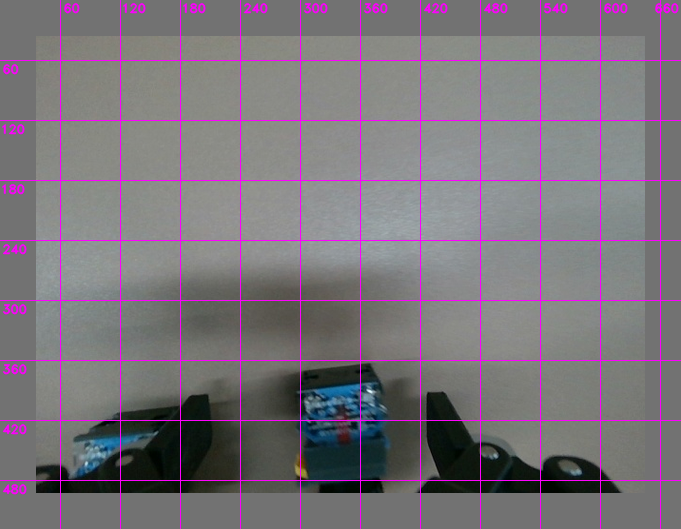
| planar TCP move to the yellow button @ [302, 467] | 0.6 cm to the left, then 1.9 cm down |
